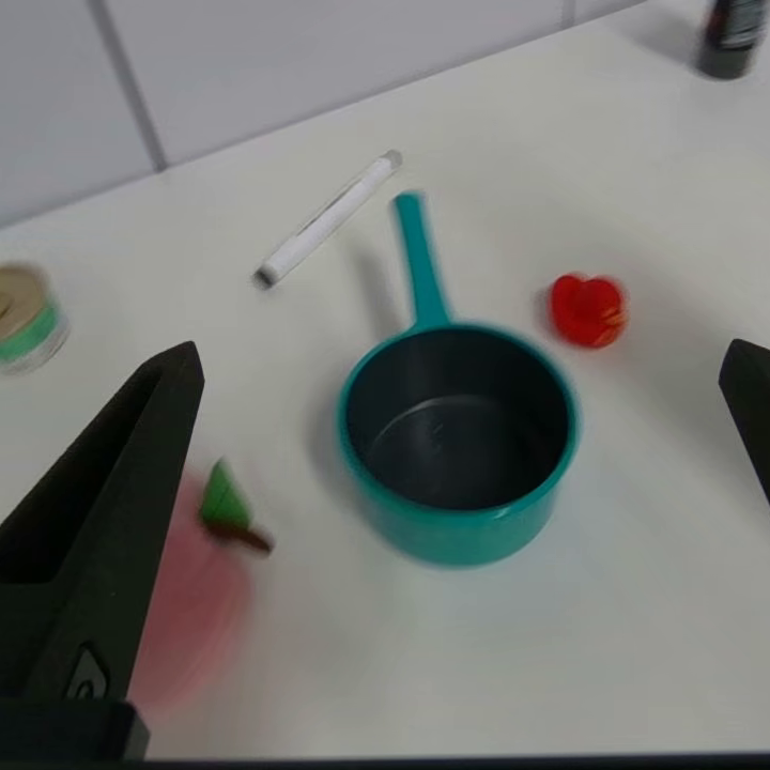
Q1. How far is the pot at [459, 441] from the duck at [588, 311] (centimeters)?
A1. 10.7 cm

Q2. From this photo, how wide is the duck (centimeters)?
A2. 4.7 cm

